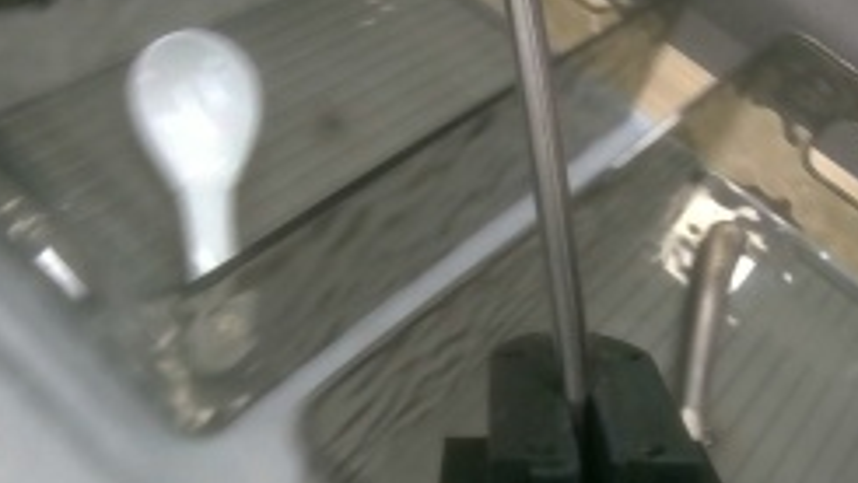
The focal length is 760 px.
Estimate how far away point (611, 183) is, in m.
0.239
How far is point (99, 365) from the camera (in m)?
0.231
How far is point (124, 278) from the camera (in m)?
0.169
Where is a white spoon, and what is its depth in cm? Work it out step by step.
Location: (194, 96)
Edge pixels: (156, 165), (258, 127)
Size in the image = √((258 - 156)² + (165 - 127)²) = 109 px
Actual size ≈ 3.8 cm
Distance from the camera = focal length × actual size / size in the image = 760 × 3.8 / 109 = 26.5 cm
